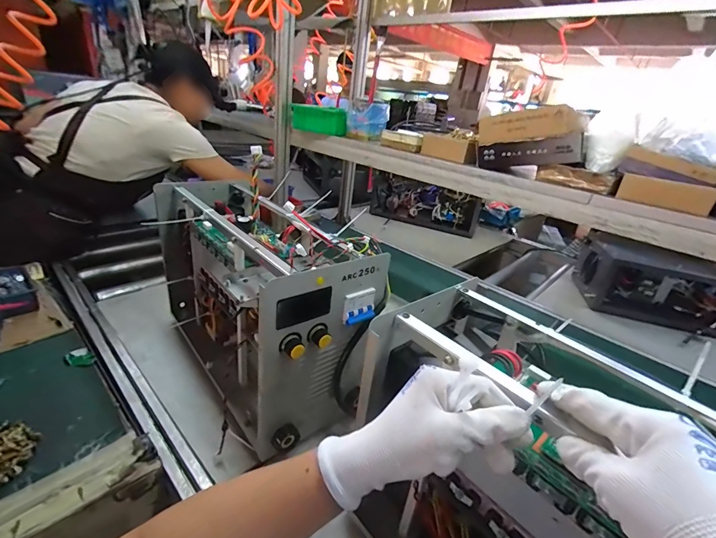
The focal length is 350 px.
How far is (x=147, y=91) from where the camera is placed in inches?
41.86

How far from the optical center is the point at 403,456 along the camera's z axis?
0.816 feet

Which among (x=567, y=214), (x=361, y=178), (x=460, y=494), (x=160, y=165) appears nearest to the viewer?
(x=460, y=494)

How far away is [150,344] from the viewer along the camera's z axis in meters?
0.716

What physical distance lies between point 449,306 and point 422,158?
56.8cm

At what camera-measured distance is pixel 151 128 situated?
108.1cm

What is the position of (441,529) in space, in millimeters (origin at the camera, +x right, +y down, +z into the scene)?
(95, 296, 400)

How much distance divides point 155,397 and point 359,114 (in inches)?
35.38

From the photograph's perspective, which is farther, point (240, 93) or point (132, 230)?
point (240, 93)

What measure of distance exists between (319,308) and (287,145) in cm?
93.3

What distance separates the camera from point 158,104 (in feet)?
3.467

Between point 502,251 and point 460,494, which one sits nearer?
point 460,494

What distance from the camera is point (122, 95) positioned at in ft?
3.447

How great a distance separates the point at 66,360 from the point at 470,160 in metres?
0.925

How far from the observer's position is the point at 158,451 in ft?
1.710

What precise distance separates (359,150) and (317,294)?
27.54 inches

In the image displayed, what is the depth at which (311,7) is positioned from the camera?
128.5 centimetres

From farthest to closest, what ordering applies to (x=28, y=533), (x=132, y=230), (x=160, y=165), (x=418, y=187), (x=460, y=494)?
(x=418, y=187)
(x=132, y=230)
(x=160, y=165)
(x=28, y=533)
(x=460, y=494)

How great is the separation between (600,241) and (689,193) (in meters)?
0.707

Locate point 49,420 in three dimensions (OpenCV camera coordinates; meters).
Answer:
(-0.477, 0.234, 0.544)

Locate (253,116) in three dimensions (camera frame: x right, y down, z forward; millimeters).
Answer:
(-463, -675, 1555)

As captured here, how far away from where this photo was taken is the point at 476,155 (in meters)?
0.798
